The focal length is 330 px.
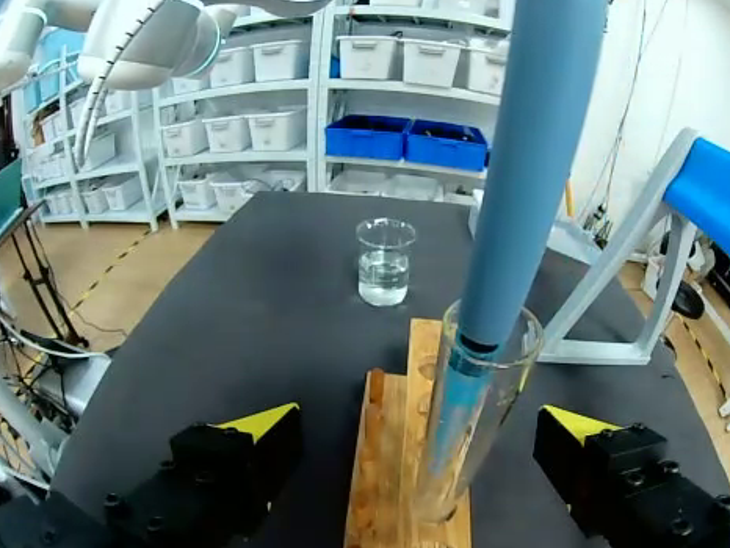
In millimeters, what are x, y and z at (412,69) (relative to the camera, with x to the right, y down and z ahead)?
(187, -990, 1368)

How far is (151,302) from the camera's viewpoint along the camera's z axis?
1.539m

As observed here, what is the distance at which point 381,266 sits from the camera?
0.348 meters

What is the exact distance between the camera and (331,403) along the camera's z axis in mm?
275

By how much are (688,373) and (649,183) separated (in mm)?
1849

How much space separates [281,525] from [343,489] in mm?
57

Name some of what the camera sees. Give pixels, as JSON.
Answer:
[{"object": "water beaker", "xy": [386, 260]}, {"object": "glass test tube", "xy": [466, 415]}]

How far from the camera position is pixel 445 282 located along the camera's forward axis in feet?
1.383

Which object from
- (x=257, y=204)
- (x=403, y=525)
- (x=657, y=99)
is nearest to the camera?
(x=403, y=525)

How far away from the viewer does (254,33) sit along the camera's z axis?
175.2 cm

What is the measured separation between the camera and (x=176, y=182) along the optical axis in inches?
85.72

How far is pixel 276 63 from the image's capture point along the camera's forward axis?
1521mm

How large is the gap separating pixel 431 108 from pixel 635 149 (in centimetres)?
158.3

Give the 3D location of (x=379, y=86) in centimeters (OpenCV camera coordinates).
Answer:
(3.9, -94.0, 147.5)

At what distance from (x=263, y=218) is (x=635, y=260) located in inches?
106.64

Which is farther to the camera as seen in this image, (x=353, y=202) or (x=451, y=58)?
(x=451, y=58)

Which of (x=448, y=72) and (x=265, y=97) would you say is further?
(x=265, y=97)

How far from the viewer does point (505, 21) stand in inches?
45.98
